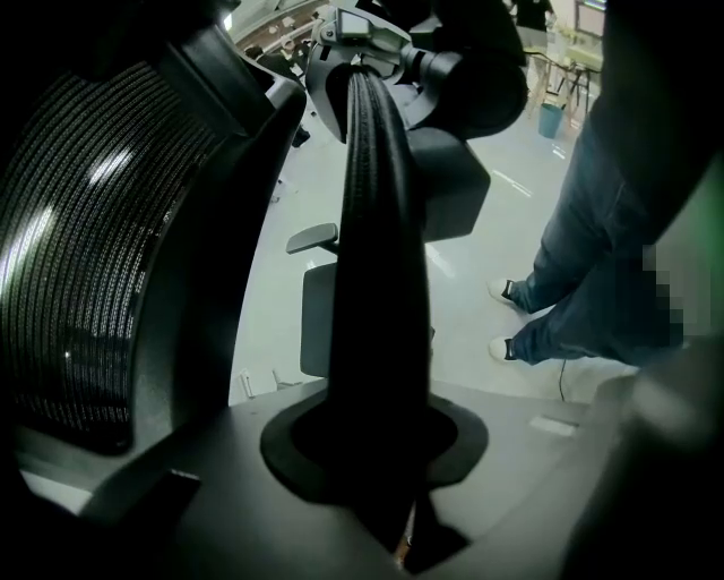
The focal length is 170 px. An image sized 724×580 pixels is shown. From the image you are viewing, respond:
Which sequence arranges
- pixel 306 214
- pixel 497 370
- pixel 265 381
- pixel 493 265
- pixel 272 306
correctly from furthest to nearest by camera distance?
pixel 306 214 > pixel 272 306 > pixel 265 381 > pixel 493 265 > pixel 497 370

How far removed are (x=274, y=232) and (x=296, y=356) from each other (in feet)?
4.855

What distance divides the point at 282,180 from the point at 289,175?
143 millimetres

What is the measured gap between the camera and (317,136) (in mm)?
2323

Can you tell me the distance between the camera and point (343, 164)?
173.8 centimetres

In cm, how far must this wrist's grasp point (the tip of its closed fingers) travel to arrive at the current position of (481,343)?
97.1

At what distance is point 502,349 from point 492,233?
2.297 ft

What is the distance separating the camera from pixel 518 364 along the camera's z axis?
2.247 feet

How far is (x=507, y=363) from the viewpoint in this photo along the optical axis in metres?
0.720

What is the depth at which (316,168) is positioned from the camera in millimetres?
1949

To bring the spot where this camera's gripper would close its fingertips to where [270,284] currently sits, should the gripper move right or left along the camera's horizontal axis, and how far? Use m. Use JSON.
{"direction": "left", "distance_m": 0.951}

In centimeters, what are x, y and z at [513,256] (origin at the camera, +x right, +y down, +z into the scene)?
(88.8, -20.0, 83.2)

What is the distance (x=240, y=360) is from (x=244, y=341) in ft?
0.656

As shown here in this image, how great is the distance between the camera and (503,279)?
31.64 inches

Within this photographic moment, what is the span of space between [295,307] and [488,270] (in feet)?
4.631

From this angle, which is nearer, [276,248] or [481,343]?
[481,343]

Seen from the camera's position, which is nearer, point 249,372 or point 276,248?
point 249,372

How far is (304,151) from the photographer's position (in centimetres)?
232.2

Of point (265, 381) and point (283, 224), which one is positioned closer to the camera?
point (265, 381)

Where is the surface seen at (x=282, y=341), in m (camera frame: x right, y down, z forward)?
(-0.686, 0.429, 1.307)

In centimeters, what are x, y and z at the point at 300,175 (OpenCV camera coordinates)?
(-91.1, -161.9, 206.5)

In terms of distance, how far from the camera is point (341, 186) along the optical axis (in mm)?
1615

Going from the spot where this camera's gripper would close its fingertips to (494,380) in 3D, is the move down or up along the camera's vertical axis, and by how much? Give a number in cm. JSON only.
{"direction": "down", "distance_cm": 43.1}

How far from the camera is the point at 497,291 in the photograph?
80.2 cm

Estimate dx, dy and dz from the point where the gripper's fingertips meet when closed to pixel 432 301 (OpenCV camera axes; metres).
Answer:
(0.397, 0.019, 0.874)

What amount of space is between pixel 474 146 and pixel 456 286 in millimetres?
1350

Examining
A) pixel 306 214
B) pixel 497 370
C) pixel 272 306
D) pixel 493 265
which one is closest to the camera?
pixel 497 370
